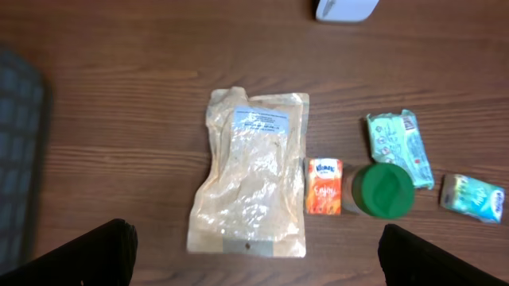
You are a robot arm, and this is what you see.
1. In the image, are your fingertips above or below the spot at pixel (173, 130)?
below
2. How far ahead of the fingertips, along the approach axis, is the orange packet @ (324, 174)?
223 mm
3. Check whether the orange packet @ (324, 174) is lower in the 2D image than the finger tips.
no
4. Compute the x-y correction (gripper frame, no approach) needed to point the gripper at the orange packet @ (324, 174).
right by 93 mm and down by 118 mm
